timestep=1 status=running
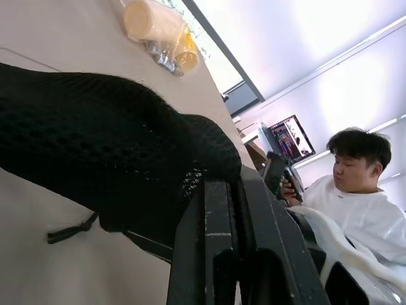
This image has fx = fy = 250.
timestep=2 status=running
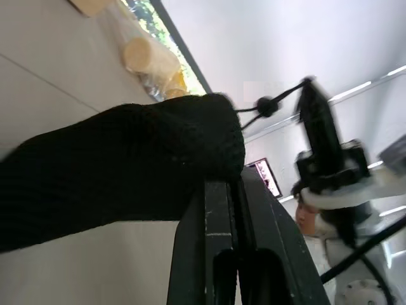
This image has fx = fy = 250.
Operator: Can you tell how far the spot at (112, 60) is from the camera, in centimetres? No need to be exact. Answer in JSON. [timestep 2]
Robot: {"estimate_cm": 38}
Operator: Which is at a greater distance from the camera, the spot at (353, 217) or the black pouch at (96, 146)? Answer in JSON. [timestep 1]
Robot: {"estimate": "spot at (353, 217)"}
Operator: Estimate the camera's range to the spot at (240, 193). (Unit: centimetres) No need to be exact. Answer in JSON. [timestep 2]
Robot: {"estimate_cm": 7}
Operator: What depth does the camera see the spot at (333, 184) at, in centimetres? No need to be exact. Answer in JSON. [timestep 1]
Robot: {"estimate_cm": 100}
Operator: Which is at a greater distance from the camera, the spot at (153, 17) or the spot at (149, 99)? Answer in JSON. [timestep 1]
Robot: {"estimate": "spot at (153, 17)"}
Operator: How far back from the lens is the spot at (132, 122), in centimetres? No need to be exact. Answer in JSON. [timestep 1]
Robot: {"estimate_cm": 9}
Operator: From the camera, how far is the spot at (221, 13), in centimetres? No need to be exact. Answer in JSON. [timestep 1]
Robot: {"estimate_cm": 87}
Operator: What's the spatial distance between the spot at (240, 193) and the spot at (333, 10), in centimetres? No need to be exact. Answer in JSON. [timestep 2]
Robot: {"estimate_cm": 108}
